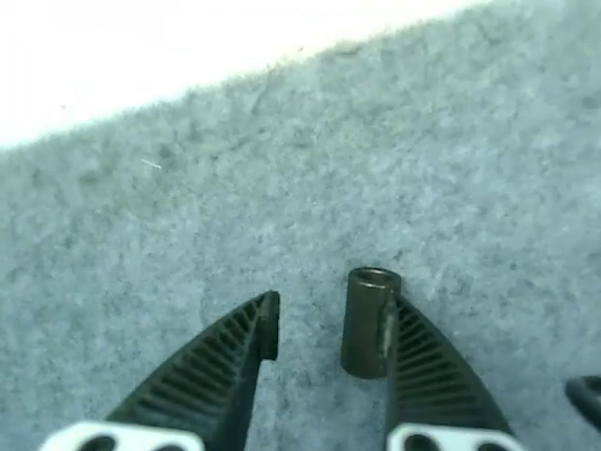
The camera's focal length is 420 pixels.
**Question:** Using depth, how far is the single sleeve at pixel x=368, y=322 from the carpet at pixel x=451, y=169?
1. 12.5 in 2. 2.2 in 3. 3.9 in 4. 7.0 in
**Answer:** 2

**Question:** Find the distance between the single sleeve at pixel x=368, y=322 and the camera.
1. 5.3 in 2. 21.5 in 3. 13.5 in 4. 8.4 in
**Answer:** 1

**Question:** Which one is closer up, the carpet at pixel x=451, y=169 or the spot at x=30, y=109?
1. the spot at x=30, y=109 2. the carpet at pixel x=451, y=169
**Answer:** 2

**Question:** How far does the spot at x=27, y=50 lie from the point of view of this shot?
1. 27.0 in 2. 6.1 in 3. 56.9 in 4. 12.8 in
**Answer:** 2

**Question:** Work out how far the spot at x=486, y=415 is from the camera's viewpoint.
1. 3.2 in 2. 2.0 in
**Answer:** 1

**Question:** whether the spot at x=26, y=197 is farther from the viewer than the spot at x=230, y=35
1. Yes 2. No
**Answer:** 1

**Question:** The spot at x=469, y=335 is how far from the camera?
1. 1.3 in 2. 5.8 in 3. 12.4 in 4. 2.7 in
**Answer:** 2

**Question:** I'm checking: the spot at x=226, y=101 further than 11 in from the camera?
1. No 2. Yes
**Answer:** 1

